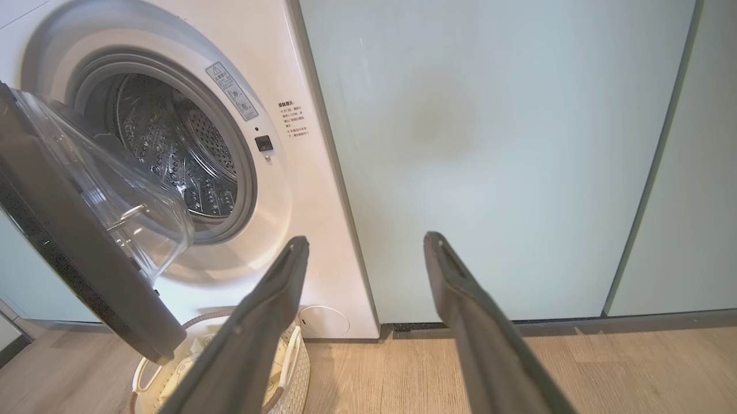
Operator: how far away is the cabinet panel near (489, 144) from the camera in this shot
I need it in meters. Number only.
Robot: 0.372
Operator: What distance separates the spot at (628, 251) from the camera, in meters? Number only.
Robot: 0.433
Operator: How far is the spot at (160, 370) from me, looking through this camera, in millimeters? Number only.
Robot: 559
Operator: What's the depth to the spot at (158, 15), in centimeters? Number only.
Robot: 35.2
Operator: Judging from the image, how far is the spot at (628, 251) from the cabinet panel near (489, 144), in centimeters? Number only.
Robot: 30.4
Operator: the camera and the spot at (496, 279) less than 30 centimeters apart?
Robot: no
